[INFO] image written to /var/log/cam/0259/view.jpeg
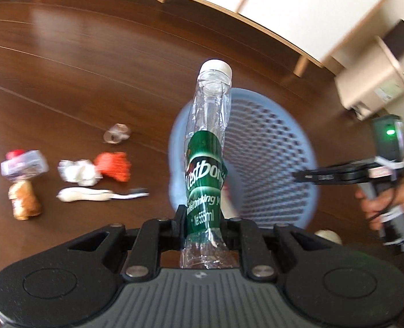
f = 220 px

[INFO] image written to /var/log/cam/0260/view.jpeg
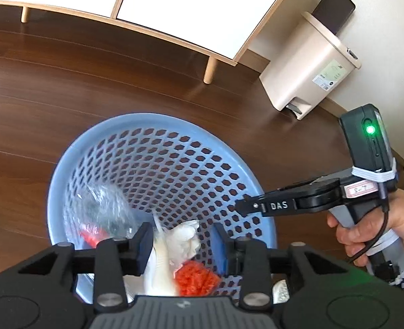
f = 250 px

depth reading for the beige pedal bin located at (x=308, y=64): 82.0 centimetres.
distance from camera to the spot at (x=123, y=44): 71.2 centimetres.
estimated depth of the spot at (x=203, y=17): 56.2 centimetres.
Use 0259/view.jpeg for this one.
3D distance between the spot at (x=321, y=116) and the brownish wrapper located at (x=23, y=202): 95.6 centimetres.
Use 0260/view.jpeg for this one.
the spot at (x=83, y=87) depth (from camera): 53.7 centimetres.
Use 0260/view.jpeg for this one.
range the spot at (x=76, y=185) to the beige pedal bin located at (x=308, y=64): 88.2 centimetres.
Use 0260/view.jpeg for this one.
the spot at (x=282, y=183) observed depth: 69.4 centimetres.
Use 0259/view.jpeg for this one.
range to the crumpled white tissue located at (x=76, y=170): 36.7 centimetres.
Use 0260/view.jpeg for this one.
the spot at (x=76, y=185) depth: 22.1 centimetres.
